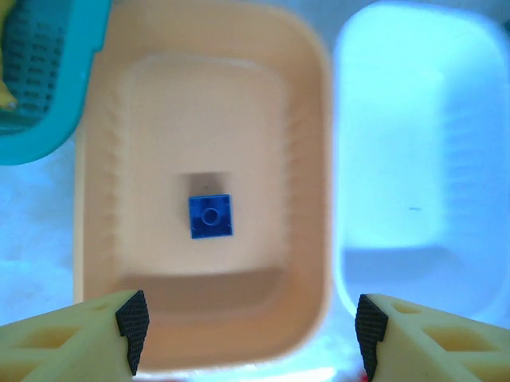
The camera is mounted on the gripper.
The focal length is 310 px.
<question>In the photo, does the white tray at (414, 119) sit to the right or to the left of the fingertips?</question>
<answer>right</answer>
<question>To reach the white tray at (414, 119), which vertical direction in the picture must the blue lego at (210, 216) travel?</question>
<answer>up</answer>
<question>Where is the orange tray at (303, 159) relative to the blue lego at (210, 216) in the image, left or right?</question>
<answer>right</answer>
